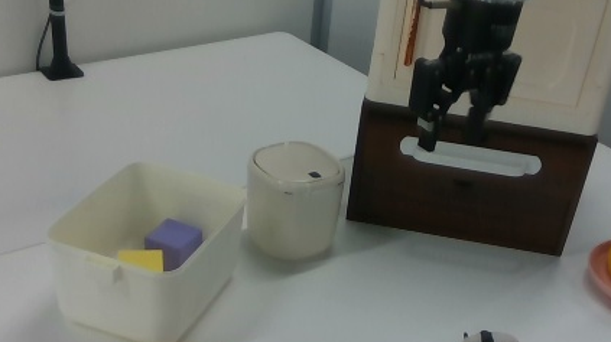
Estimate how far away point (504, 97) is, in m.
0.994
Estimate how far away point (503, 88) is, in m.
0.985
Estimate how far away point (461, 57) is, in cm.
91.9
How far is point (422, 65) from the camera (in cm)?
91.2
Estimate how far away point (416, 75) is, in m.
0.922
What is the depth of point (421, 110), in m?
0.934
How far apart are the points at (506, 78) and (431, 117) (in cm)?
10.6
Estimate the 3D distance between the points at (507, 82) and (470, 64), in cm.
7.4
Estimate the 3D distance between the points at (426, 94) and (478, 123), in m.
0.108
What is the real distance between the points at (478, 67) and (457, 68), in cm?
3.2
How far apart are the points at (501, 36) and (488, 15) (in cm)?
2.9
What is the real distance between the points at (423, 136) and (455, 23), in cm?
12.6
